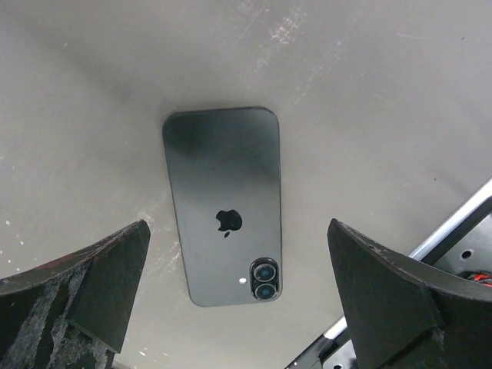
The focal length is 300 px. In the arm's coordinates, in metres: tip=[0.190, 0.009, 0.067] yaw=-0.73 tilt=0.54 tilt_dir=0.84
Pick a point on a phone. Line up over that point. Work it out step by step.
Phone: pixel (223, 153)
Spot straight below the gripper: (239, 191)
Error right in the image ≈ -0.010 m
Error up in the image ≈ 0.026 m
Image right, in the arm's axes = (cos(yaw), sin(yaw)) = (cos(-0.73), sin(-0.73)) = (0.745, -0.667)
Image up, in the arm's axes = (-sin(yaw), cos(yaw)) = (0.667, 0.745)
Move = error right · image right + error up · image up = -0.010 · (0.745, -0.667) + 0.026 · (0.667, 0.745) = (0.010, 0.026) m
Goal = tip + move = (0.190, 0.009) + (0.010, 0.026) = (0.200, 0.035) m
Distance to move = √(0.010² + 0.026²) = 0.028 m
Already lined up (within 0.02 m)? 0.028 ≥ 0.02, so no
